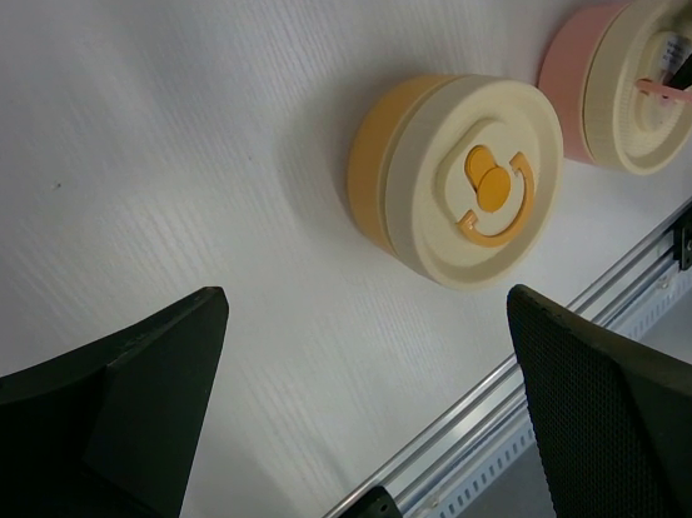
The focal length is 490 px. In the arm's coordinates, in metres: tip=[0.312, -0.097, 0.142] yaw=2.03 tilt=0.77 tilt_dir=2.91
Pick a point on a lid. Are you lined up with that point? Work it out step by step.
Lid: pixel (476, 160)
Going straight down, the gripper lands at: (235, 210)
Offset right in the picture ≈ 0.105 m
Offset up in the picture ≈ 0.025 m
Picture right, in the arm's axes = (cos(yaw), sin(yaw)) = (cos(2.03), sin(2.03)) = (-0.443, 0.896)
Picture up, in the arm's axes = (-sin(yaw), cos(yaw)) = (-0.896, -0.443)
Move = offset right × picture right + offset up × picture up = 0.105 × (-0.443, 0.896) + 0.025 × (-0.896, -0.443) = (-0.069, 0.083) m
Goal = tip + move = (0.312, -0.097) + (-0.069, 0.083) = (0.243, -0.014) m
Length of the move = √((-0.069)² + 0.083²) = 0.108 m
Lined up (within 0.02 m)? 0.108 ≥ 0.02, so no
